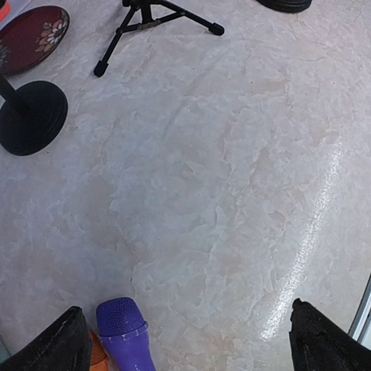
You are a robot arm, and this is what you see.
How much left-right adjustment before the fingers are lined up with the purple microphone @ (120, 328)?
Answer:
Approximately 5.9 cm left.
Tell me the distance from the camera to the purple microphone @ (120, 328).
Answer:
It's roughly 21.3 cm from the lens.
